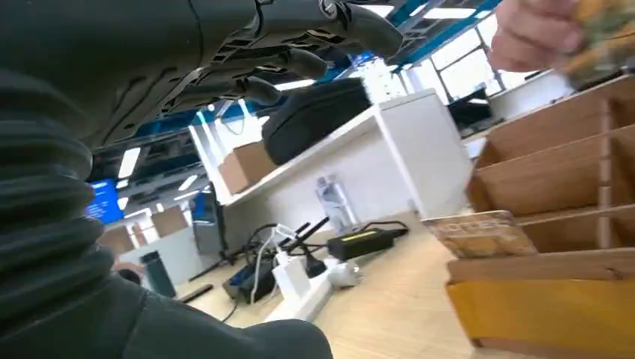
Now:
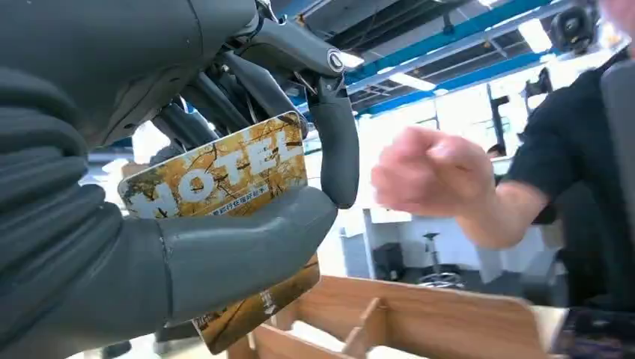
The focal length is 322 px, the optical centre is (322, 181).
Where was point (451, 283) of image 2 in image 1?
hidden
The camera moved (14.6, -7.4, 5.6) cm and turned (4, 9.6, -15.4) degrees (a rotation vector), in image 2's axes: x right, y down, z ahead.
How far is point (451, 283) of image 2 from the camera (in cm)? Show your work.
In image 1: hidden, so can't triangulate
Estimated depth ~ 262.1 cm
